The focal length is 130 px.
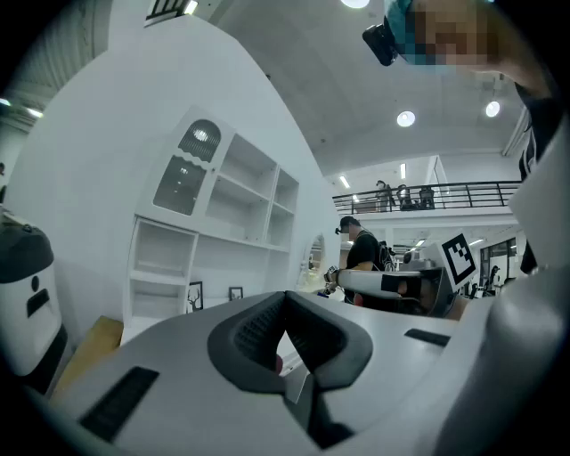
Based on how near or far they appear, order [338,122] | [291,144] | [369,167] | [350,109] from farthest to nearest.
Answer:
[369,167]
[338,122]
[350,109]
[291,144]

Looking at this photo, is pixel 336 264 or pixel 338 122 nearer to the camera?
pixel 336 264

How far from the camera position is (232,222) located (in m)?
0.98

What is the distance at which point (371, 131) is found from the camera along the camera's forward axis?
3.63m

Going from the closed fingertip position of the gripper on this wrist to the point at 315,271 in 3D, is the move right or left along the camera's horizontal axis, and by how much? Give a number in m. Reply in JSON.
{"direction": "right", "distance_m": 0.455}

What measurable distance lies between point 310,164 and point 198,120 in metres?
1.69

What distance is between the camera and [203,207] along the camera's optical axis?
60.3 centimetres

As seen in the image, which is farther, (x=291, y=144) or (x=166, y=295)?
(x=291, y=144)

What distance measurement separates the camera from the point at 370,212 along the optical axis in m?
4.34

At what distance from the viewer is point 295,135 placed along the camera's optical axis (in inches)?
66.12

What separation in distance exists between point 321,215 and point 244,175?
1426 millimetres

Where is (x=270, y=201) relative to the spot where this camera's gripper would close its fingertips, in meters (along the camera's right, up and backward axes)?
(-0.108, 0.229, -0.836)

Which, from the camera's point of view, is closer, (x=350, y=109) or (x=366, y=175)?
(x=350, y=109)

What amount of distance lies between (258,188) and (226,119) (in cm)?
67.5

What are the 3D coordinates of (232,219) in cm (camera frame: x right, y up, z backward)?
(-38.7, 5.1, -97.7)

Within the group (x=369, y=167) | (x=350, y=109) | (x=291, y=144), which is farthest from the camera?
(x=369, y=167)

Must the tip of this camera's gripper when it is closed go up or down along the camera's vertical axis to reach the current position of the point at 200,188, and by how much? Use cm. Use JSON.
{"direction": "up", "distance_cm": 24.1}

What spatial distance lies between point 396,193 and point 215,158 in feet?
17.91

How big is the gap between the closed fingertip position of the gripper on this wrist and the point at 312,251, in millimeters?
1784

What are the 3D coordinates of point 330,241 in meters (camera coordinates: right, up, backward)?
(0.813, -0.271, -2.273)

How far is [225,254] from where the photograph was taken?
3.093 ft

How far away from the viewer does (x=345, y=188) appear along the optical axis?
576.2cm

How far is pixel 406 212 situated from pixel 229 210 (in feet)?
16.02

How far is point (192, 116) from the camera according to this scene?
516 millimetres

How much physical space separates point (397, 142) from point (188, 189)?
6099 millimetres

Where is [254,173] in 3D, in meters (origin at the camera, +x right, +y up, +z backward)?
(-0.266, 0.472, -1.133)

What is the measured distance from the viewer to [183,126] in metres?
0.49
